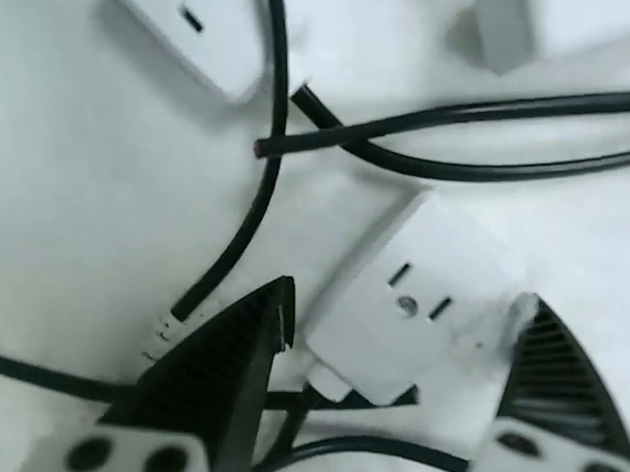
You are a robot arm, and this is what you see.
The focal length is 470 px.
need distance pixel column 268, row 178 to pixel column 24, row 415
A: 12.1 cm
B: 4.0 cm
C: 6.9 cm
A
What depth does the camera see the bench seen at column 72, row 193 at?
A: 25.8 cm
B: 14.2 cm
B
Along the viewing direction, how far away is the white outlet socket seen at column 423, row 266?
A: 5.1 cm
B: 11.2 cm
B
dist the bench seen at column 72, row 193 to the white outlet socket seen at column 423, row 266?
A: 10.5 cm
B: 5.4 cm
A
Does pixel column 448, row 393 lie beyond 5.9 cm of the camera?
A: Yes
B: No
A
is the camera less than 33 cm away from pixel column 153, row 177
A: No
B: Yes
B
is pixel column 484, row 108 nearer to camera compared to pixel column 24, row 415
A: No
B: Yes
B
